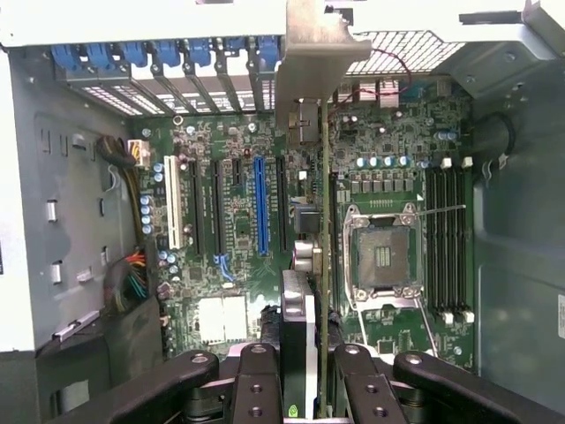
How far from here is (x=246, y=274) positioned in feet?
1.095

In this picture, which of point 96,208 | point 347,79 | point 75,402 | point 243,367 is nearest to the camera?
point 243,367

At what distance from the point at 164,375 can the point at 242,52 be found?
7.66 inches

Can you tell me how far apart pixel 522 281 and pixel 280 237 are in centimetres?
20.3

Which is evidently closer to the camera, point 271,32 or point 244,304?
point 271,32

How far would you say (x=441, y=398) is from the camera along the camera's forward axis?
0.090 meters

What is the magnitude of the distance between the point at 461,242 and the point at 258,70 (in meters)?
0.251

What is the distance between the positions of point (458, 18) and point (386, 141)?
5.56 inches

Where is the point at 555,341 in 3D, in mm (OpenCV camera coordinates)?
(191, 88, 240)

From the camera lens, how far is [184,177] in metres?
0.328

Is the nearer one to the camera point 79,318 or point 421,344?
point 79,318

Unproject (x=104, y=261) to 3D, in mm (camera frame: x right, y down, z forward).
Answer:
(-140, 36, 273)

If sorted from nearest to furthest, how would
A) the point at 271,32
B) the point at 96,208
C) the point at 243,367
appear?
the point at 243,367
the point at 271,32
the point at 96,208

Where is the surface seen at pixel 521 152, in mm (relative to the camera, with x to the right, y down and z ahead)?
(186, -49, 266)

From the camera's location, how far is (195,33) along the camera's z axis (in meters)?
0.178

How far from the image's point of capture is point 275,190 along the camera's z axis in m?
0.329

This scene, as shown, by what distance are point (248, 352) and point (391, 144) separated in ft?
0.908

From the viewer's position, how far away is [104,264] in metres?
0.273

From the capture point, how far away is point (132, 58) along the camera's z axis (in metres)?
0.209

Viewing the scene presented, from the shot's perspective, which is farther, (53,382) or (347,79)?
(347,79)

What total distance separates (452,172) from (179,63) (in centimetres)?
25.8

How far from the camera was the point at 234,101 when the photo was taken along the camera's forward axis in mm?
289

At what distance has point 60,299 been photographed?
21.5 centimetres
